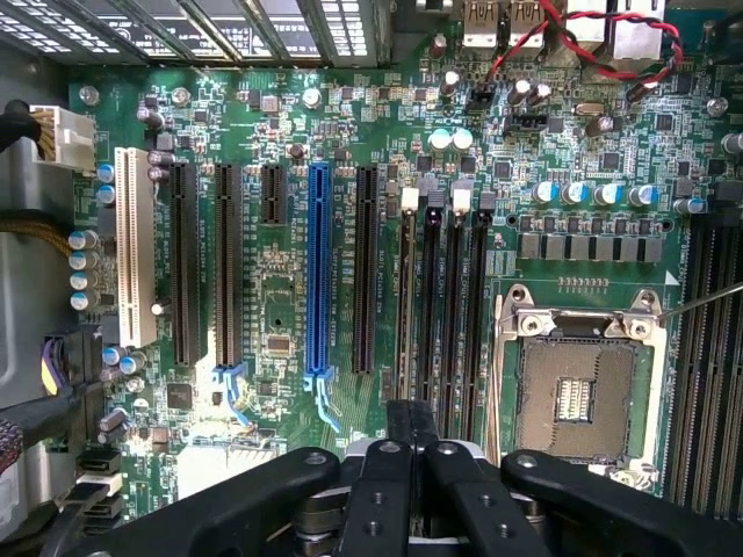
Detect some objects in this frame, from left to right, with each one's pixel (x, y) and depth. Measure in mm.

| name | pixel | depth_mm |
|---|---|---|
| black cable | [23, 425] | 145 |
| black cable | [31, 216] | 187 |
| black cable | [57, 351] | 183 |
| white power connector | [73, 134] | 183 |
| black cable | [83, 497] | 203 |
| green motherboard | [332, 246] | 201 |

